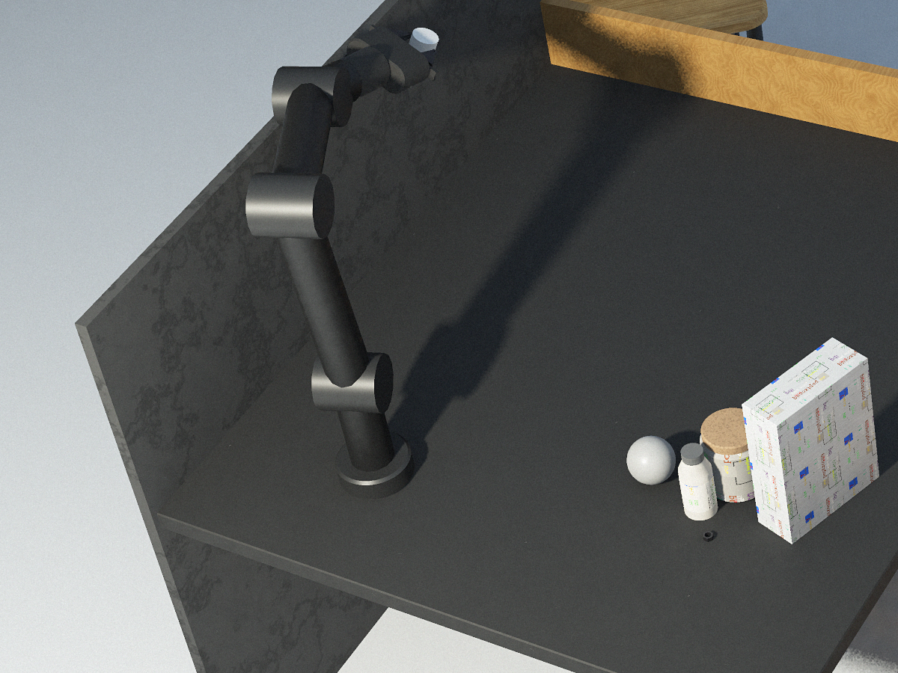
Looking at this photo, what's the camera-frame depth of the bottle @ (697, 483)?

About 3.66m.

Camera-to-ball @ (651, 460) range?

About 3.72m.

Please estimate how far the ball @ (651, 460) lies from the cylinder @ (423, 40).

About 0.72m.

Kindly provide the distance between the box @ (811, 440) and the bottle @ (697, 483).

About 0.18m.

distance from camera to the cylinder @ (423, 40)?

About 3.99m.

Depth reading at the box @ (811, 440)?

About 3.56m.

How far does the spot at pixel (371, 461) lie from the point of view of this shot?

About 3.82m.

